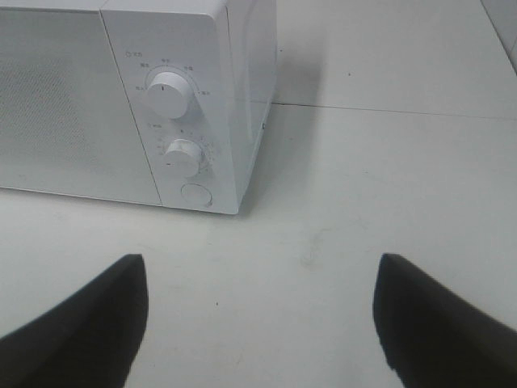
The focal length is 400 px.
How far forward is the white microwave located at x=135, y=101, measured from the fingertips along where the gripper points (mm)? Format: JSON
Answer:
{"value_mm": 275}
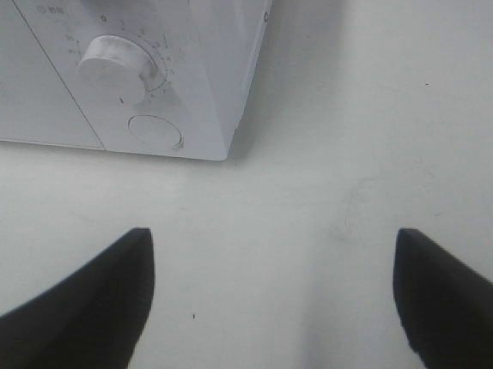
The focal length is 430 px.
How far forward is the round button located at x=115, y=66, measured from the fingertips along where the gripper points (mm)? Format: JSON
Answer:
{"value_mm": 121}
